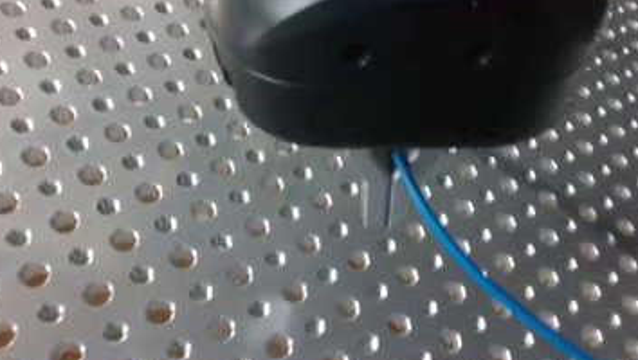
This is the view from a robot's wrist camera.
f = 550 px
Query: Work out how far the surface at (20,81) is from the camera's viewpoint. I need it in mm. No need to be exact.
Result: Somewhere near 211 mm.
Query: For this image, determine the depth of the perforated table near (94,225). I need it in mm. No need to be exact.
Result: The camera is 190 mm from the perforated table near (94,225).
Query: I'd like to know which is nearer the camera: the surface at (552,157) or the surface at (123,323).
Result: I'd say the surface at (123,323).
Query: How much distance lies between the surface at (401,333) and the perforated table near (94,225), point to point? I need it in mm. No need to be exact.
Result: Straight line: 113 mm.
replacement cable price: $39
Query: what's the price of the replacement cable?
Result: the replacement cable costs $39.
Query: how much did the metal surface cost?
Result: can't tell from the photo
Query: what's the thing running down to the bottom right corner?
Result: a thin blue cable or cord
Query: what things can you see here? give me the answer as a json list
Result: ["perforated metal surface", "blue cable", "black rounded device"]
